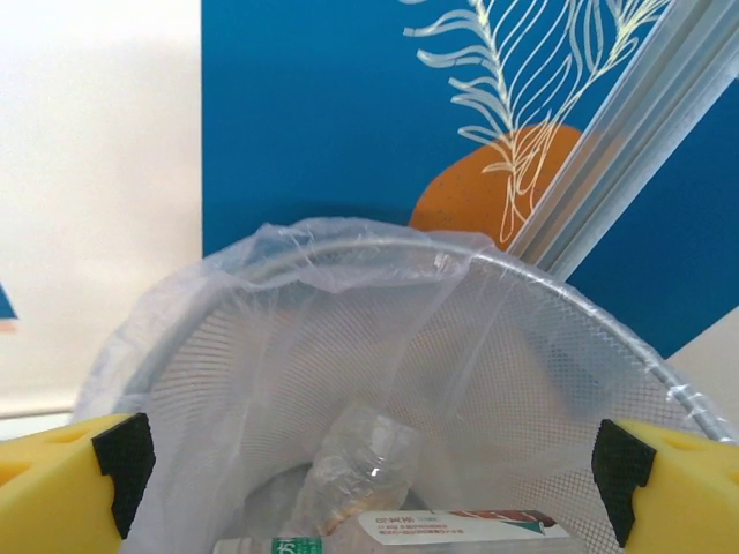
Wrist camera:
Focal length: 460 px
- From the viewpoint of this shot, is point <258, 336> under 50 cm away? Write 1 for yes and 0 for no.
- 1
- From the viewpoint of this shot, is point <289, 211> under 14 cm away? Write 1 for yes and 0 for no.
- 0
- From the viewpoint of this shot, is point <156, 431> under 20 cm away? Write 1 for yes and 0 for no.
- 1
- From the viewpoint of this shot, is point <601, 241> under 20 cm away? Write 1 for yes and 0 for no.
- 0
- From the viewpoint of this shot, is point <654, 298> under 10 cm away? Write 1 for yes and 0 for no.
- 0
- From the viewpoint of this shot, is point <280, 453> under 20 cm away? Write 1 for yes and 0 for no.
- 0
